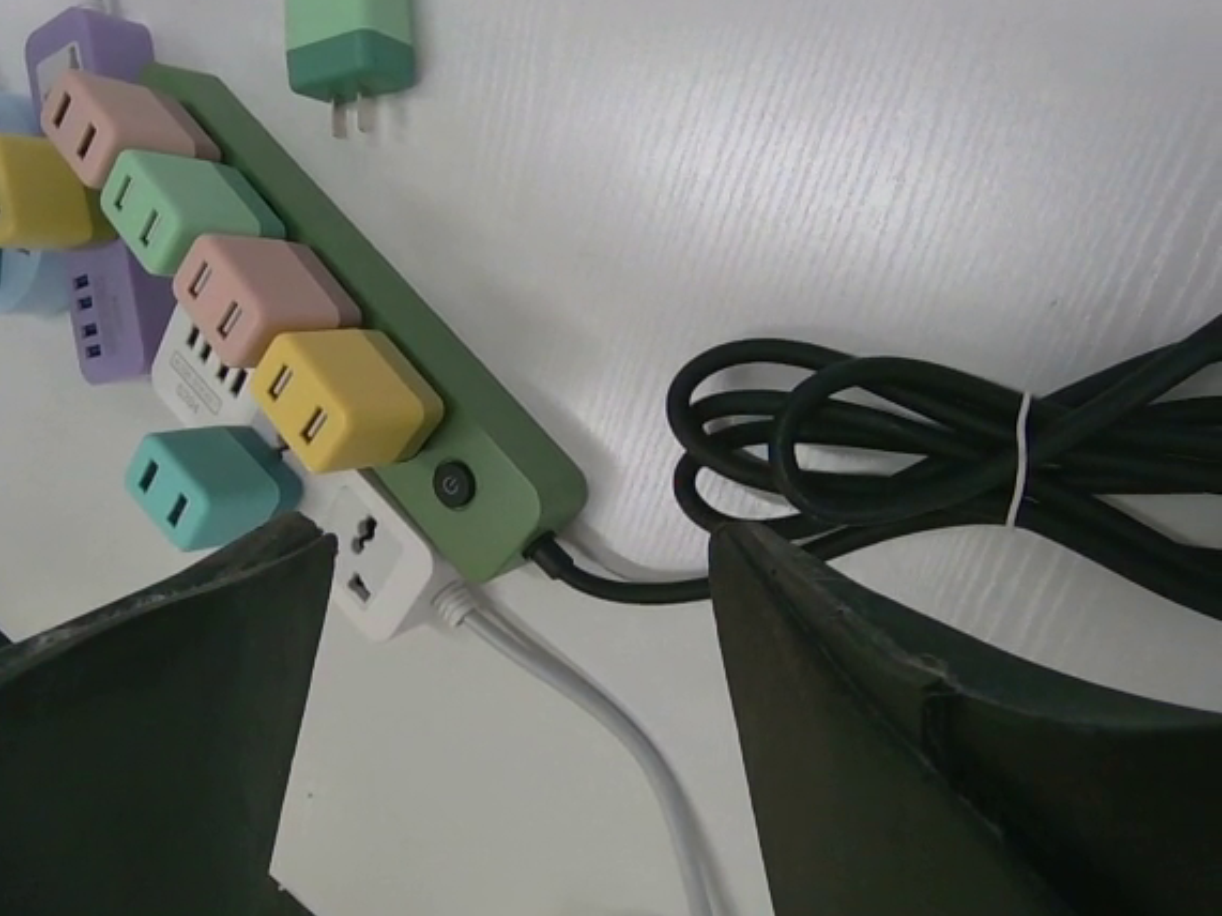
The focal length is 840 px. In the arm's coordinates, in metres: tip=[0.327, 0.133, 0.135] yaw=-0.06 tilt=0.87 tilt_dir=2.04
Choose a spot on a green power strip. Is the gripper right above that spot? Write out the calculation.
Green power strip: at (491, 482)
Where the gripper would land: (705, 446)
Gap right in the picture ≈ -0.071 m
Gap up in the picture ≈ -0.019 m
Picture right, in the arm's axes = (cos(yaw), sin(yaw)) = (cos(-0.06), sin(-0.06)) = (0.998, -0.060)
Picture up, in the arm's axes = (-sin(yaw), cos(yaw)) = (0.060, 0.998)
Move = gap right · picture right + gap up · picture up = -0.071 · (0.998, -0.060) + (-0.019) · (0.060, 0.998) = (-0.072, -0.015) m
New position = tip + move = (0.327, 0.133) + (-0.072, -0.015) = (0.255, 0.118) m
Distance to move = √((-0.072)² + (-0.015)²) = 0.074 m
Lined up (within 0.02 m)? 0.074 ≥ 0.02, so no
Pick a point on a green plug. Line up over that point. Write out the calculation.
Green plug: at (349, 11)
Where the gripper would land: (705, 446)
Gap right in the picture ≈ -0.128 m
Gap up in the picture ≈ 0.135 m
Picture right, in the arm's axes = (cos(yaw), sin(yaw)) = (cos(-0.06), sin(-0.06)) = (0.998, -0.060)
Picture up, in the arm's axes = (-sin(yaw), cos(yaw)) = (0.060, 0.998)
Move = gap right · picture right + gap up · picture up = -0.128 · (0.998, -0.060) + 0.135 · (0.060, 0.998) = (-0.120, 0.142) m
New position = tip + move = (0.327, 0.133) + (-0.120, 0.142) = (0.207, 0.275) m
Distance to move = √((-0.120)² + 0.142²) = 0.186 m
Already lined up (within 0.02 m)? 0.186 ≥ 0.02, so no
